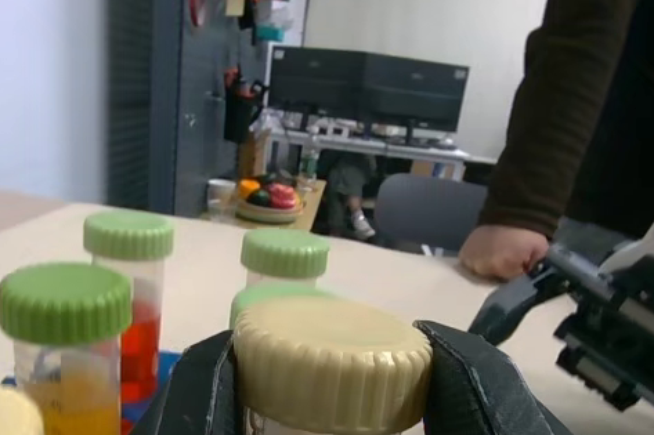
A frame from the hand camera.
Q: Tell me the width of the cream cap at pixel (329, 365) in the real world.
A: 1.2 inches.
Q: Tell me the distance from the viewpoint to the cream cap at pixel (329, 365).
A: 3.0 inches.
